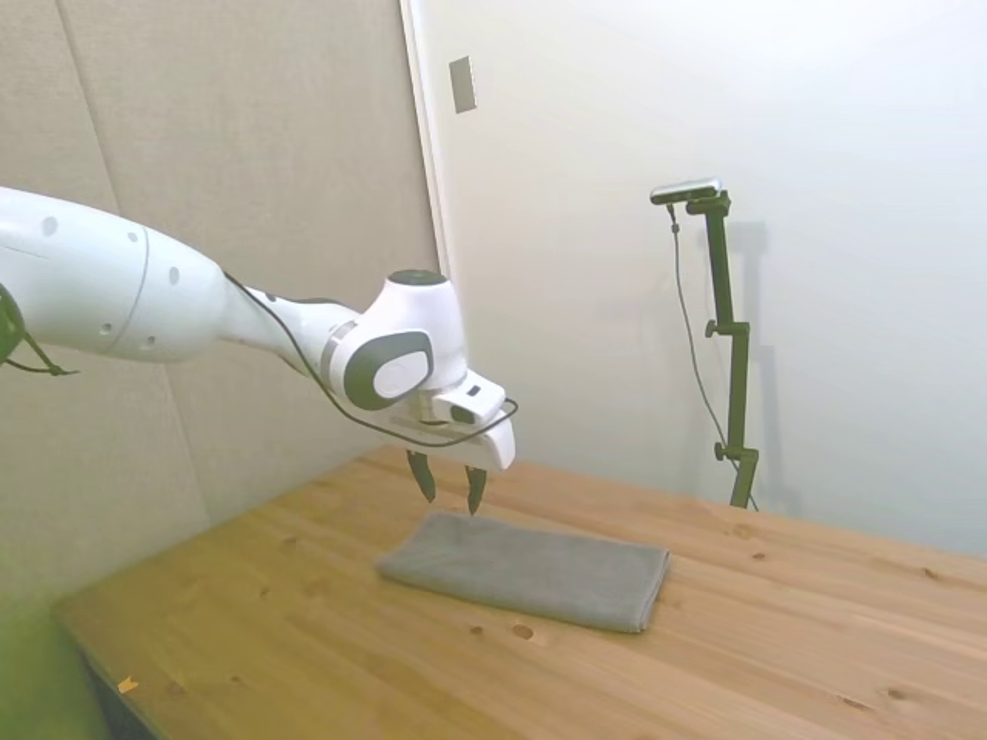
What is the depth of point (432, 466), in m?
0.860
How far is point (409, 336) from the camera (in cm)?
65.6
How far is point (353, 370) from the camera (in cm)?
62.7
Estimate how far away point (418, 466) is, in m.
0.848
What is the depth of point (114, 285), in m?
0.435
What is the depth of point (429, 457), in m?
0.848
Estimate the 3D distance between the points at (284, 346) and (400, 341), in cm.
14.4
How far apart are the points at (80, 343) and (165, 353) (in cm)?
5.7
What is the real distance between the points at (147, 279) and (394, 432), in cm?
41.7
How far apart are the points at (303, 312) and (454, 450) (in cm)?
25.7
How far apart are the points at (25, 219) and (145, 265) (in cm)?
7.9
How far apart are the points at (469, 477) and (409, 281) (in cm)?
28.5
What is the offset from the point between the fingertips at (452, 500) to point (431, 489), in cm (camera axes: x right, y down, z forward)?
-3.1, -1.6, -0.1
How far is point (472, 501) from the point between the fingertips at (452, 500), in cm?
4.7
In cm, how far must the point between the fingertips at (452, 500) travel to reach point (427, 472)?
5.7
